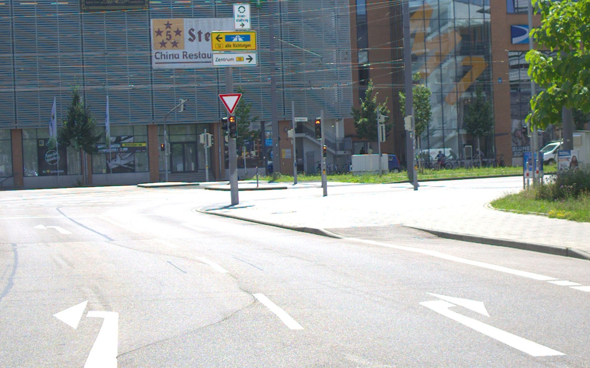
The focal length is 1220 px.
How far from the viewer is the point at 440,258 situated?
19422 millimetres

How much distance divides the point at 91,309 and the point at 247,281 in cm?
321

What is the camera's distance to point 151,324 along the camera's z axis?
38.1 ft

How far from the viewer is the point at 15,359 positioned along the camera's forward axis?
9.60 metres

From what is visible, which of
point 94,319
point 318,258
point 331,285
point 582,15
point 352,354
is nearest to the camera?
point 352,354

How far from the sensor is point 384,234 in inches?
1010

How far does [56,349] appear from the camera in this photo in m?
10.2

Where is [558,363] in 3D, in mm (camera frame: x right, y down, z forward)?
(1931, 1313, 9024)

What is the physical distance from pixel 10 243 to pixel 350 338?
15.9m

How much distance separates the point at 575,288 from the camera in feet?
47.5

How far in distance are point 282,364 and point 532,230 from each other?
590 inches

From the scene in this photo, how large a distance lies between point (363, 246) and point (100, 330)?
11767mm

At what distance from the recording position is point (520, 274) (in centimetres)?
1629

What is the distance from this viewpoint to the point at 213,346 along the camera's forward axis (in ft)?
33.7

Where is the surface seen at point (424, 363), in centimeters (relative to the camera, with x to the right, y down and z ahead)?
(98, 135, 925)

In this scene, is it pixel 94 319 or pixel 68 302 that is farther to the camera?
pixel 68 302

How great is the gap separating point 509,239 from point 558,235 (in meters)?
0.88

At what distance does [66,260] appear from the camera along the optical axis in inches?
799

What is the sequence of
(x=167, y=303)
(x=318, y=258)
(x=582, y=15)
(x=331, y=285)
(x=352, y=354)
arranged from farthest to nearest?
(x=582, y=15) > (x=318, y=258) > (x=331, y=285) > (x=167, y=303) > (x=352, y=354)

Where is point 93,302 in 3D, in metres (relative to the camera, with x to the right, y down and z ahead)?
(-2.24, 1.32, 13.60)

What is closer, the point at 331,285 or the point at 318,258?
the point at 331,285

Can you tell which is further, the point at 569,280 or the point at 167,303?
the point at 569,280

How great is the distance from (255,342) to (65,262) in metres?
9.80
